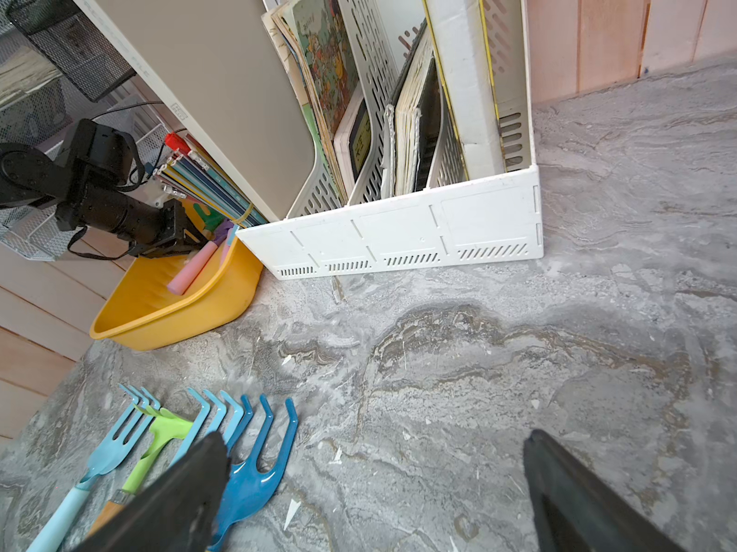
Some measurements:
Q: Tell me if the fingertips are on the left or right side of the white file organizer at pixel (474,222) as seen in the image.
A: left
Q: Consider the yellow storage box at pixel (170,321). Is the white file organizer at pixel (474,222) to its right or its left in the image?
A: right
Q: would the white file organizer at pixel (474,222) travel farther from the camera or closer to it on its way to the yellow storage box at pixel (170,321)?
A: farther
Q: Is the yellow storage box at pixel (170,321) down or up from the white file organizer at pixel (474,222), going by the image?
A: down
